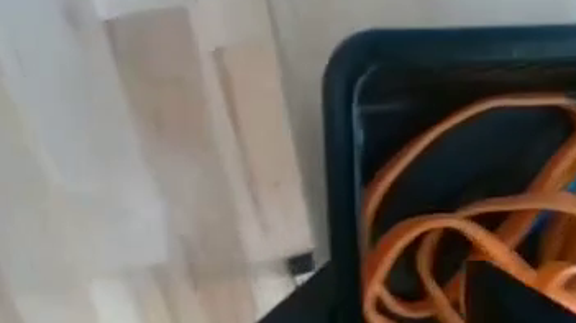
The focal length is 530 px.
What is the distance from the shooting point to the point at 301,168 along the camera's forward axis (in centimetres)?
27.9

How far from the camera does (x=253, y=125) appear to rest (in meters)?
0.27

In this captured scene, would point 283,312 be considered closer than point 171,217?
Yes

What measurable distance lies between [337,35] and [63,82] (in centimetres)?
12.8

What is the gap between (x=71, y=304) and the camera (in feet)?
0.91

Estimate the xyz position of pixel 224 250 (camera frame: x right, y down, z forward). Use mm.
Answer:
(-32, 46, 282)

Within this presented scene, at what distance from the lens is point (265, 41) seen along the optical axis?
26.4 centimetres

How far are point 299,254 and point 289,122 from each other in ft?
0.24

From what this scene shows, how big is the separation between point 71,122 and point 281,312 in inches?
8.26

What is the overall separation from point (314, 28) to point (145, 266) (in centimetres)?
14.6

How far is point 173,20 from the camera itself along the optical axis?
0.26 meters

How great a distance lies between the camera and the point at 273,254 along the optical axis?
28.6 centimetres

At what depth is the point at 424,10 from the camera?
0.887 feet

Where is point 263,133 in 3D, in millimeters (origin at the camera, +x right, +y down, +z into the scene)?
(-11, -14, 273)

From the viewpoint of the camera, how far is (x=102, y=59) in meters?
0.26

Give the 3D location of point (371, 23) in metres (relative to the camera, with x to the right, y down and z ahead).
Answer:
(0.043, -0.069, 0.269)

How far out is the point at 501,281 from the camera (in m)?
0.09

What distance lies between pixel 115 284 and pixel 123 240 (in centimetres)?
2.4

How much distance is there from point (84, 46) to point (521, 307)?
0.757 ft
